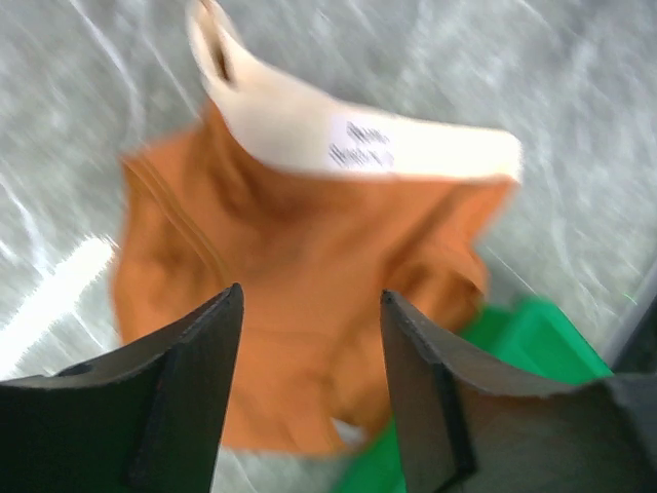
[request] Estimate depth: the fabric located at <309, 258>.
a) 40 centimeters
b) 24 centimeters
[reply] b)
[request] Q: distance between the fabric located at <309, 258> and the point at <46, 259>?
a) 30 centimeters
b) 14 centimeters
c) 6 centimeters
[reply] b)
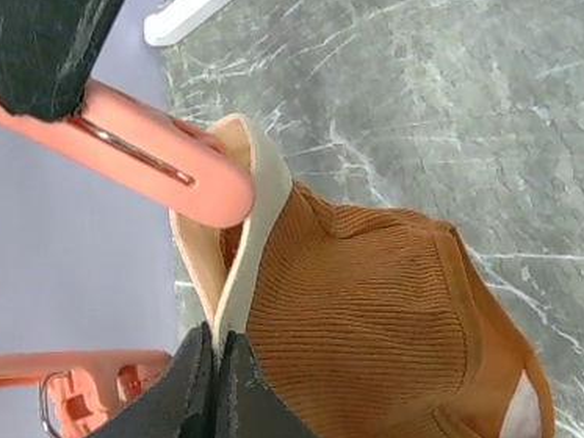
[request] Estimate depth: the peg located at <149, 152>.
a) 6 centimeters
b) 12 centimeters
[reply] b)
[request] Q: distance between the peg located at <149, 152> and the underwear located at <392, 348>?
a) 7 centimeters
b) 11 centimeters
[reply] b)
